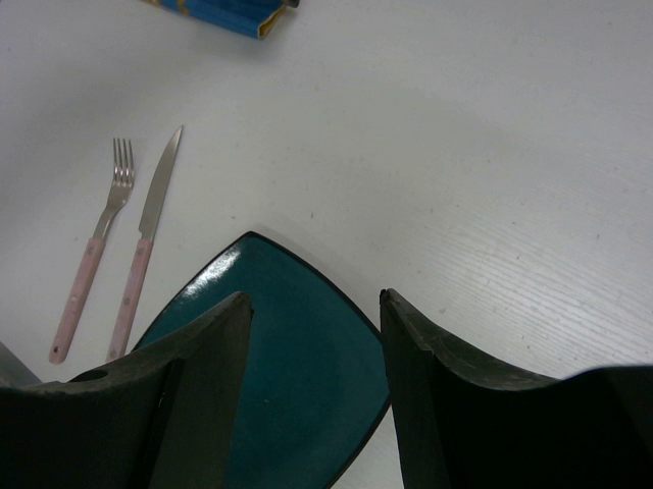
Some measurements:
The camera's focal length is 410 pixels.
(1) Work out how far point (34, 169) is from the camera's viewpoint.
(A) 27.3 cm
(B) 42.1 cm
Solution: (B)
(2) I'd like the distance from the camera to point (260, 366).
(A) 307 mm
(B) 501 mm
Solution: (A)
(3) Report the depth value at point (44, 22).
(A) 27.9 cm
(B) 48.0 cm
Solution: (B)
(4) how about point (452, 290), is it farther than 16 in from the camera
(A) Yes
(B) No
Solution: (B)
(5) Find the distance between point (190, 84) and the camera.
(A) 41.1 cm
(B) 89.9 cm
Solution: (A)
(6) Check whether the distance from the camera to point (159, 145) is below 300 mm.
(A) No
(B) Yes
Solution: (A)
